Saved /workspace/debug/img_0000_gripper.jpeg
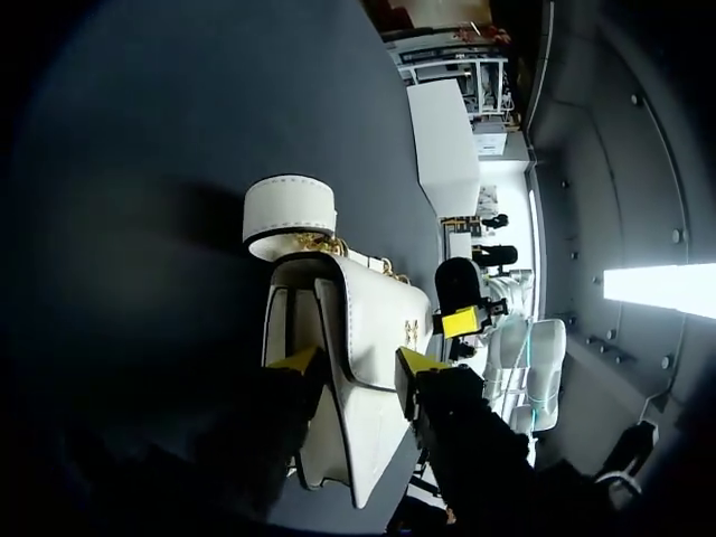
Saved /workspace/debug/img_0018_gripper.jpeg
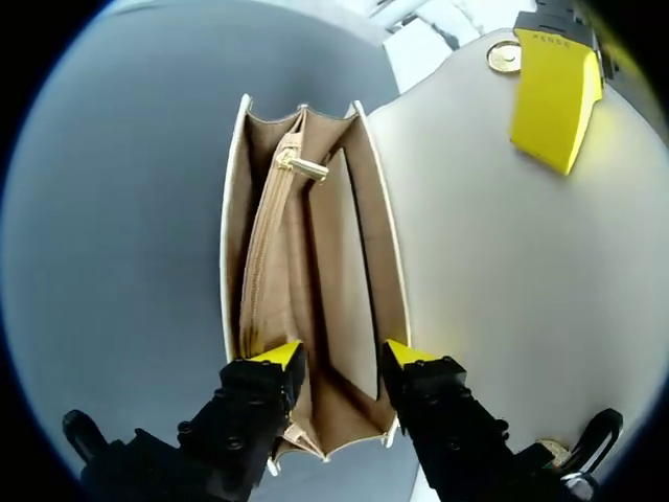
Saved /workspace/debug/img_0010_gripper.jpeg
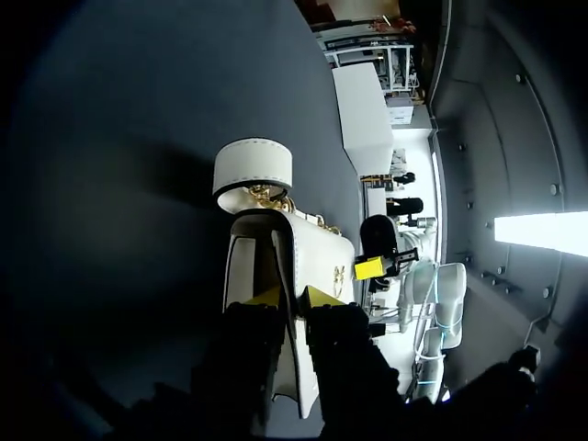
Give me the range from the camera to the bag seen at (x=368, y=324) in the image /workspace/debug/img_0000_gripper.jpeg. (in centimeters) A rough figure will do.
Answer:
12
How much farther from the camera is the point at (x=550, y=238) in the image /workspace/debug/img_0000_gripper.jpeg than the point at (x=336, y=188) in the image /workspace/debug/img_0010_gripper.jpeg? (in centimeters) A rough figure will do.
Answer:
332
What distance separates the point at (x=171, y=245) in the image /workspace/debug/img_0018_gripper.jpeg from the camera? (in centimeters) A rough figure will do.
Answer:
14
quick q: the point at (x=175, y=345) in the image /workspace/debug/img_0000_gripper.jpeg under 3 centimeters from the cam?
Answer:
no
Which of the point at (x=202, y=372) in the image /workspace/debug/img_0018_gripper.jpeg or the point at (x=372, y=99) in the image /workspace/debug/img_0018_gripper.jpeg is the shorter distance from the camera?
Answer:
point at (x=202, y=372) in the image /workspace/debug/img_0018_gripper.jpeg
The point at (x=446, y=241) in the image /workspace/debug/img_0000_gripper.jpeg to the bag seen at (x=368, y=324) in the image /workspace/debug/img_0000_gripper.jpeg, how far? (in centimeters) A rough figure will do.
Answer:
132
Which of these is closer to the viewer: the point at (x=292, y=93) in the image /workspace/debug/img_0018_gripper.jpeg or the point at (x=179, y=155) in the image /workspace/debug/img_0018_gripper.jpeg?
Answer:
point at (x=179, y=155) in the image /workspace/debug/img_0018_gripper.jpeg
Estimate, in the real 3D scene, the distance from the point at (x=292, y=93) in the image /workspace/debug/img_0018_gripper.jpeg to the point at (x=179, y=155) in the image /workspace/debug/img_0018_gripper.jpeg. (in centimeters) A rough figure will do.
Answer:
16
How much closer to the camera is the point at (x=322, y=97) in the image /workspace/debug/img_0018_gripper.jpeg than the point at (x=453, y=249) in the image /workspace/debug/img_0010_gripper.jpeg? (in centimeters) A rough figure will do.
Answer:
346
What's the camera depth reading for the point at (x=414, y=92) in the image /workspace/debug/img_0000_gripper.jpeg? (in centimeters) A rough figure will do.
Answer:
52
